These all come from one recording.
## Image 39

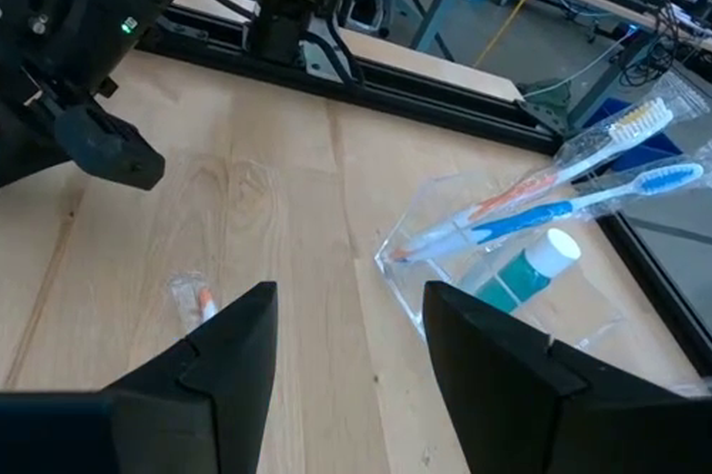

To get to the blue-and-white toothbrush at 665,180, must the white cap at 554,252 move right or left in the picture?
right

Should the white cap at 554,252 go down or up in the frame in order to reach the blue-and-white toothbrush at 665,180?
up

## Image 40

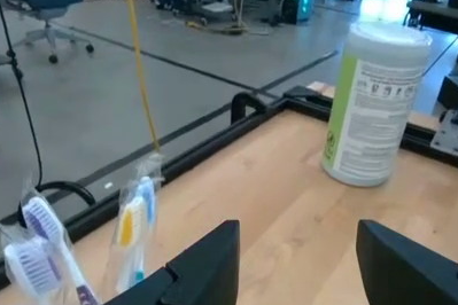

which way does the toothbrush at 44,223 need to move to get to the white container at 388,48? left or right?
right

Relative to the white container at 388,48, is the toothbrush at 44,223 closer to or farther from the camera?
closer

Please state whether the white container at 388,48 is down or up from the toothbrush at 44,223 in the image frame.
up

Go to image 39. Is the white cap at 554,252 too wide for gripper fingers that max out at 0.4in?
yep

